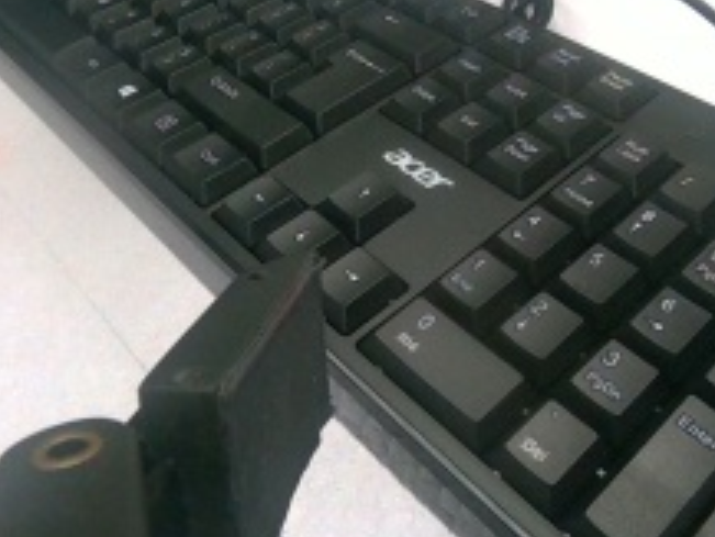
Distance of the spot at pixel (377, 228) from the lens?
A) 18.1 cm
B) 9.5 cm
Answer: A)
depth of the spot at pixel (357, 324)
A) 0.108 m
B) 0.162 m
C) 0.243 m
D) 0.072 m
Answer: B)
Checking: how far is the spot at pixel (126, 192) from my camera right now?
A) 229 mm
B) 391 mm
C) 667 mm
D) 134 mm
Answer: A)
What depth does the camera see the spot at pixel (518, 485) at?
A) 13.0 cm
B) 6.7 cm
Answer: A)
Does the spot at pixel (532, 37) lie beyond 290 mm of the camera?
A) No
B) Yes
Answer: A)
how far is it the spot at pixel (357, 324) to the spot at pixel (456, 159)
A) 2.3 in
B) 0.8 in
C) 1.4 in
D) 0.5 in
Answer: A)
